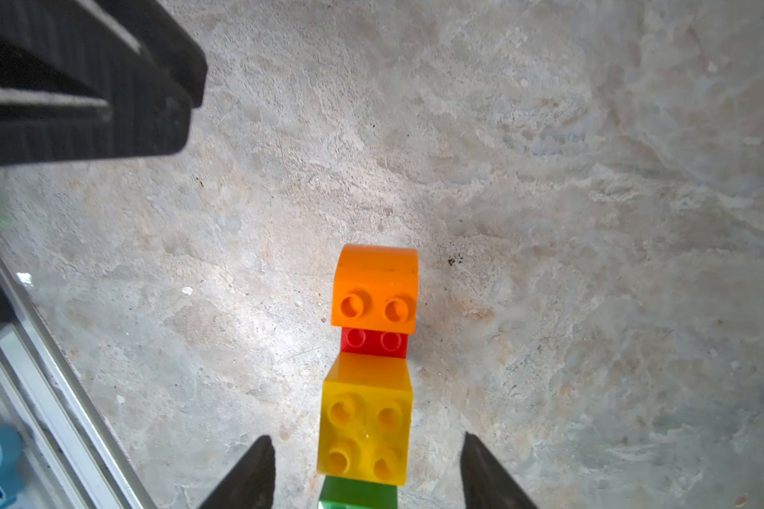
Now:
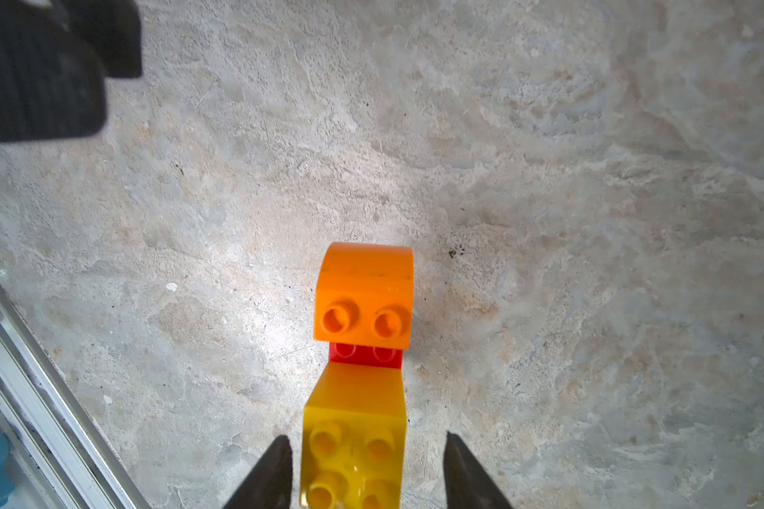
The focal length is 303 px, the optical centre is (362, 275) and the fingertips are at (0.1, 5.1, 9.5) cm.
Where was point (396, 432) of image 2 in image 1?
[404, 404]
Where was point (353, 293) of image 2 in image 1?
[366, 284]
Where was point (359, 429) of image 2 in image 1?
[371, 401]
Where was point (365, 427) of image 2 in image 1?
[376, 399]
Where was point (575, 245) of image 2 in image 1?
[565, 255]
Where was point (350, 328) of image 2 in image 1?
[363, 314]
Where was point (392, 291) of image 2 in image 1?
[400, 283]
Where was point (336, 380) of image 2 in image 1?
[348, 363]
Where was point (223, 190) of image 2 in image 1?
[239, 201]
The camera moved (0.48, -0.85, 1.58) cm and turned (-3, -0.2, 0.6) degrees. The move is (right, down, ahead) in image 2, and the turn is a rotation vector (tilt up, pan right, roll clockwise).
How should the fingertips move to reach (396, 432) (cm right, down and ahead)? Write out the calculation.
Match in image 1: (404, 404)
Lens distortion: small
With the camera's turn undone = (404, 404) rotated by (3, 0.2, -0.6) degrees = (405, 385)
Disparity in y = 385 - 432 = -47 px
Pixels from centre = 385 - 275 = 110 px
Depth = (focal length · move down - pixels from centre · move ahead) / disparity = (303 · (-0.85) - 110 · 1.58) / (-47) = (-257.55 - 173.8) / (-47) = -431.35 / (-47) = 9.2 cm
Right of the camera ≈ 1.1 cm
Down from the camera ≈ 4.4 cm
Offset = (right, down, depth) - fingertips = (1.1, 4.4, 9.2) - (0.1, 5.1, 9.5) = (1.0, -0.7, -0.3) cm
Between the fingers? yes
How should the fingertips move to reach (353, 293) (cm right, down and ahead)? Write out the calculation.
Match in image 1: (366, 284)
Lens distortion: small
With the camera's turn undone = (366, 284) rotated by (3, 0.2, -0.6) degrees = (367, 268)
Disparity in y = 268 - 293 = -25 px
Pixels from centre = 268 - 275 = -7 px
Depth = (focal length · move down - pixels from centre · move ahead) / disparity = (303 · (-0.85) - (-7) · 1.58) / (-25) = (-257.55 - (-11.06)) / (-25) = -246.49 / (-25) = 9.9 cm
Right of the camera = (x - centre x) · depth / focal length = (353 - 362) · 9.9 / 303 = -0.3 cm
Down from the camera = (y - centre y) · depth / focal length = (293 - 275) · 9.9 / 303 = 0.6 cm
Offset = (right, down, depth) - fingertips = (-0.3, 0.6, 9.9) - (0.1, 5.1, 9.5) = (-0.4, -4.5, 0.4) cm
Between the fingers? no
